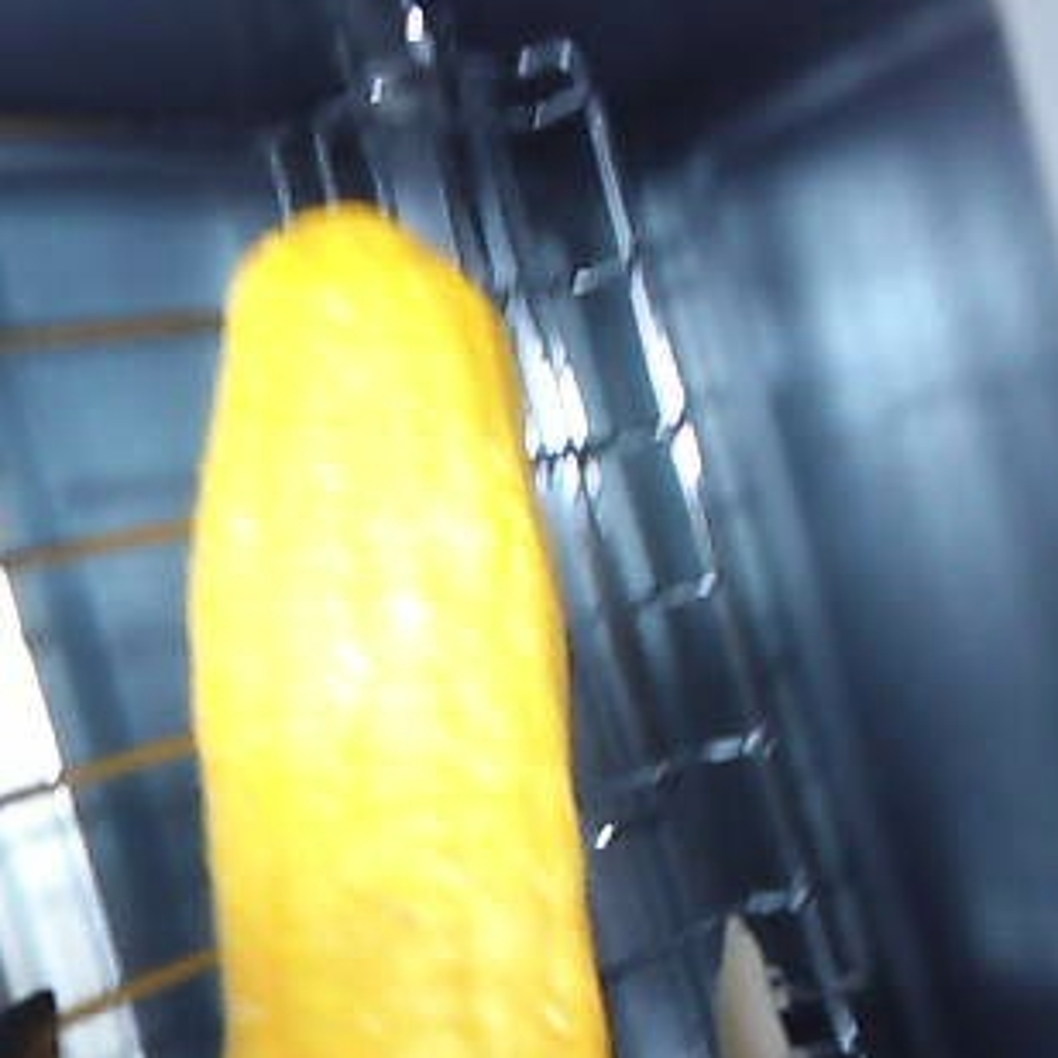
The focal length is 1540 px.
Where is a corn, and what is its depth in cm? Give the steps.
Location: (400, 949)
Edges: (213, 892), (581, 844)
Apparent size = sqrt((581 - 213)^2 + (892 - 844)^2) = 371 px
True size: about 3.3 cm
Distance = focal length * true size / apparent size = 1540 * 3.3 / 371 = 13.7 cm
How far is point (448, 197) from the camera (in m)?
0.257
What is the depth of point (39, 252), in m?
0.224
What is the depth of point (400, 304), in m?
0.143
